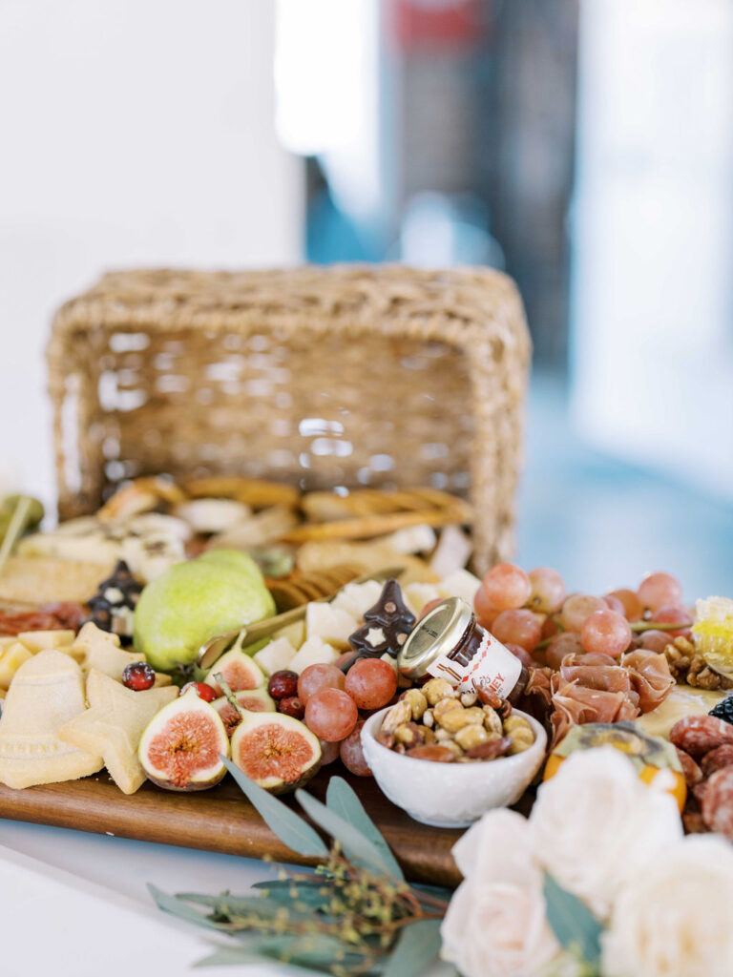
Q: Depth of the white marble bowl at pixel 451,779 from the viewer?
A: 599 millimeters.
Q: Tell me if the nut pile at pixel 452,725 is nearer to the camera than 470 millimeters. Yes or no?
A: No.
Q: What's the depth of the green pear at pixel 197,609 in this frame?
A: 775 millimeters.
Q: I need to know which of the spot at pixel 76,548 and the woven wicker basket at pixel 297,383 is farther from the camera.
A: The woven wicker basket at pixel 297,383.
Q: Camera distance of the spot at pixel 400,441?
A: 1102 millimeters.
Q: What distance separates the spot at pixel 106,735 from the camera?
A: 677 millimeters.
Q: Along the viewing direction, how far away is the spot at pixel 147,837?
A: 660 millimeters.
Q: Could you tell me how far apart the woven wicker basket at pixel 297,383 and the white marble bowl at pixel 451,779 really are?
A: 561 millimeters.
